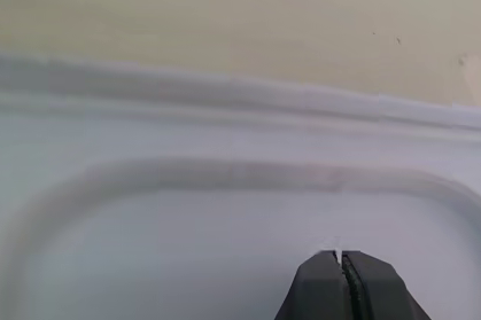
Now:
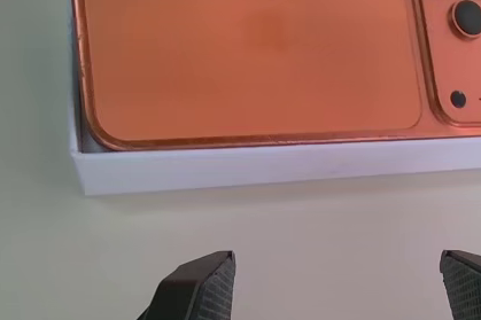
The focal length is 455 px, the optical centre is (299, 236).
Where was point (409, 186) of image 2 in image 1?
hidden
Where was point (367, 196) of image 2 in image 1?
hidden
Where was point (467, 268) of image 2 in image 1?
on the gripper
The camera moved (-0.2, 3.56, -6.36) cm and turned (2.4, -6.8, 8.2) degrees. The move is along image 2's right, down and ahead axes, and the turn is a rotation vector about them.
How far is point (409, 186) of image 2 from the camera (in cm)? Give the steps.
Match in image 1: hidden, so can't triangulate
Estimated depth ≈ 20.2 cm
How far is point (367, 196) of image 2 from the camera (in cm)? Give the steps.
Match in image 1: hidden, so can't triangulate
Estimated depth ≈ 19.3 cm
